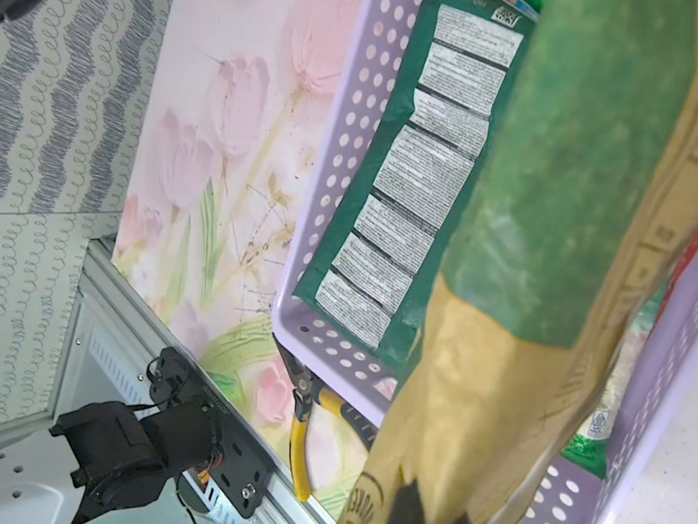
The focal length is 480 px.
* **the point at (400, 2) camera depth:** 12.9 inches.
* **the point at (69, 383) / the point at (274, 257) distance:** 18.1 inches.
* **camera depth of the point at (325, 233):** 14.5 inches.
* **the point at (206, 61)/the point at (295, 178) farther from lens:** The point at (206, 61).
